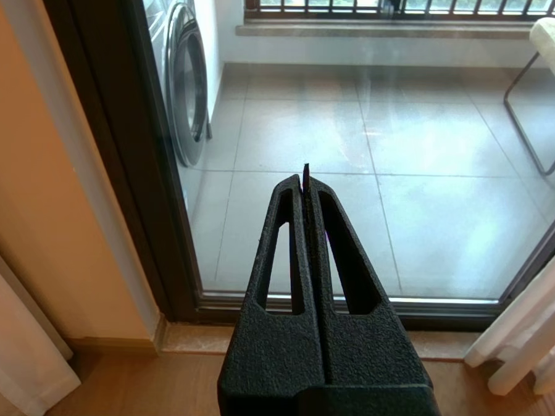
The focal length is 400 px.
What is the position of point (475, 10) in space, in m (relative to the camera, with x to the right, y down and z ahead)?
(0.287, -0.285, 0.588)

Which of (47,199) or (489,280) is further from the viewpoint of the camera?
(489,280)

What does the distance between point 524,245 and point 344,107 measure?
1.931 feet

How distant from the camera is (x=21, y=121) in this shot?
554mm

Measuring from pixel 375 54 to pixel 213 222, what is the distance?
503 mm

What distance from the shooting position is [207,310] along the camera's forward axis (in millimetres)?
1092

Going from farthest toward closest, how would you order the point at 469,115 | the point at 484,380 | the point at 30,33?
the point at 484,380
the point at 469,115
the point at 30,33

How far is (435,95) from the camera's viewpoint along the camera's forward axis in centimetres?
68.7

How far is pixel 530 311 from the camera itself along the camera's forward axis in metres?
0.818

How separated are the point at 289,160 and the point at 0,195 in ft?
1.678

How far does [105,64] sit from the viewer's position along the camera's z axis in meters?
0.586

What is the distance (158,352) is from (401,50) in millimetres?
913

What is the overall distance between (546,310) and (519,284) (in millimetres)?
235

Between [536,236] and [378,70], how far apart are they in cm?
58.0

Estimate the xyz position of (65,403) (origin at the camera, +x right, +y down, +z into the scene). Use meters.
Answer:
(-0.519, 0.480, 0.962)

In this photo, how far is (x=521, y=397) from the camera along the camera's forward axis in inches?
39.98

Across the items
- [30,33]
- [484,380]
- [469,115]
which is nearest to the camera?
[30,33]

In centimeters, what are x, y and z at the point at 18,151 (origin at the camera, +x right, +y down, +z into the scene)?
(-38.9, -8.5, 59.3)

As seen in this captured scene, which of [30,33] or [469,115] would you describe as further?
[469,115]

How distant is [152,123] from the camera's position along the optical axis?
67.6 cm

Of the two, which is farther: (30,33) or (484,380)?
(484,380)

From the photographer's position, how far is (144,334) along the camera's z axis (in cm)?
99.5

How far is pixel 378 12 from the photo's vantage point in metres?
0.593
